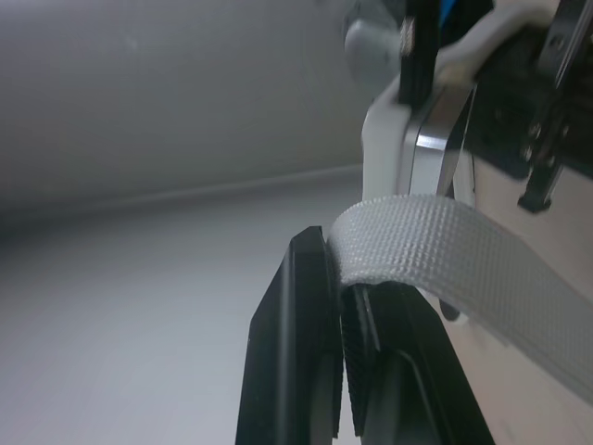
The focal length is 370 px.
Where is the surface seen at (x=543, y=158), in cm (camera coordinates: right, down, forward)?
(9.3, -2.4, 13.8)

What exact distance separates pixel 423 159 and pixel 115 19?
1.027 m

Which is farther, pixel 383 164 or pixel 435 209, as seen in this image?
pixel 383 164

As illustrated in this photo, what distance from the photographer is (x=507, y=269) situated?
0.218 feet

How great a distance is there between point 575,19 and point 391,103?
63 millimetres

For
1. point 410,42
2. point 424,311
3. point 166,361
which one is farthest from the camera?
point 166,361

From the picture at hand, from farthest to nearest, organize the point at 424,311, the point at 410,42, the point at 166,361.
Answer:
the point at 166,361
the point at 410,42
the point at 424,311

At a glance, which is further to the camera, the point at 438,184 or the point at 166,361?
the point at 166,361

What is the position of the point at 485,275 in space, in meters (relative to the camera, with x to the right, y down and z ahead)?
(0.033, 0.009, 0.064)

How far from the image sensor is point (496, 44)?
0.450ft

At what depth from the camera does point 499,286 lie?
0.212 ft

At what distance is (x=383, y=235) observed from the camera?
0.069 meters

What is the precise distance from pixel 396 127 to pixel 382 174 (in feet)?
0.056

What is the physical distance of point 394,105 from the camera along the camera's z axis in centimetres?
12.5

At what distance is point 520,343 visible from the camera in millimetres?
63

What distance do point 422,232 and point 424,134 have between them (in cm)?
5.7

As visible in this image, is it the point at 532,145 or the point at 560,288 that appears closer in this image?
the point at 560,288

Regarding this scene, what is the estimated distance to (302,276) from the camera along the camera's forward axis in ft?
0.219

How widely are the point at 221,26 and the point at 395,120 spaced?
0.913 metres

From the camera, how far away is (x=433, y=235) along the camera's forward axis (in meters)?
0.065

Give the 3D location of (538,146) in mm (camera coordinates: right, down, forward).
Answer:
(87, -27, 131)

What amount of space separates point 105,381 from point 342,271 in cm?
92.3

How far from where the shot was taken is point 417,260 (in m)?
0.063
